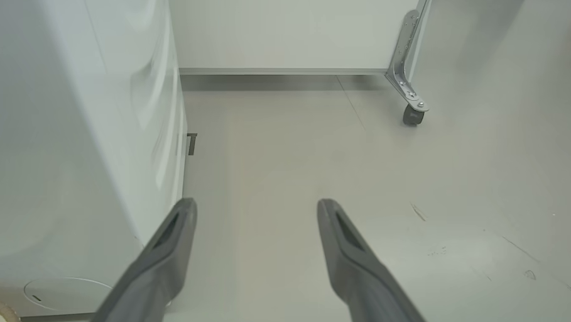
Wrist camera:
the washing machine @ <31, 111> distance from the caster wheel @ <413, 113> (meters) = 0.796
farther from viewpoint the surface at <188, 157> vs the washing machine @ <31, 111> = surface at <188, 157>
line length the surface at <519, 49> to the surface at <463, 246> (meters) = 1.097
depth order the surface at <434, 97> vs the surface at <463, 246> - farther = surface at <434, 97>
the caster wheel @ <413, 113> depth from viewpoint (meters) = 0.811
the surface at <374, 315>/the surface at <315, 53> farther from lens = surface at <315, 53>
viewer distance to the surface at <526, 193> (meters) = 0.680
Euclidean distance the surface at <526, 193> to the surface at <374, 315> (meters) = 0.771
